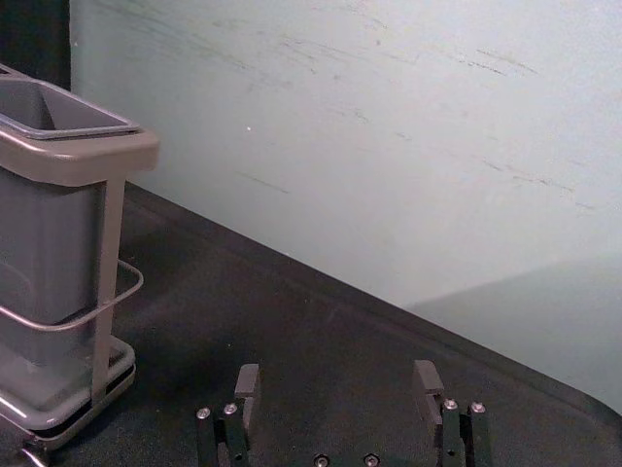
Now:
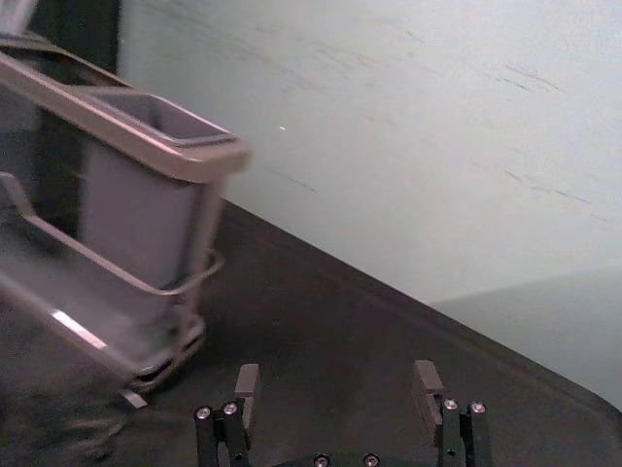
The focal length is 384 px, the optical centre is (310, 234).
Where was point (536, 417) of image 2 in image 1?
[530, 431]
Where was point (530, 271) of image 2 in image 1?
[515, 265]
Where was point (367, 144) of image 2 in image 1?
[339, 140]
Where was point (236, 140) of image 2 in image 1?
[142, 132]
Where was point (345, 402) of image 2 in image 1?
[309, 434]
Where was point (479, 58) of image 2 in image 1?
[449, 44]
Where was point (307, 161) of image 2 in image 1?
[277, 162]
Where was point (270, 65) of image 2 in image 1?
[232, 62]
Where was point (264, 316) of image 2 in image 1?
[217, 337]
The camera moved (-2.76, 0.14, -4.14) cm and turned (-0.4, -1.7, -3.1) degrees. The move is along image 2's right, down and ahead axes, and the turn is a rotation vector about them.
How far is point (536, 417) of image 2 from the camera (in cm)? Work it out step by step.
Match in image 1: (530, 431)
Lens distortion: small
With the camera's turn undone = (530, 431) rotated by (0.4, 1.7, 3.1) degrees = (533, 443)
Shift in y = 443 - 417 = 26 px
Pixels from centre = 443 - 234 = 209 px
Depth = (focal length × move down - pixels from centre × move ahead) / shift = (384 × 0.14 - 209 × (-4.14)) / 26 = (53.76 - (-865.26)) / 26 = 919.02 / 26 = 35.3 cm
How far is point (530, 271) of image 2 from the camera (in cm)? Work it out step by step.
Match in image 1: (515, 265)
Lens distortion: small
With the camera's turn undone = (515, 265) rotated by (0.4, 1.7, 3.1) degrees = (528, 274)
Shift in y = 274 - 271 = 3 px, too small to triangulate
Estimated depth ≈ 69.6 cm
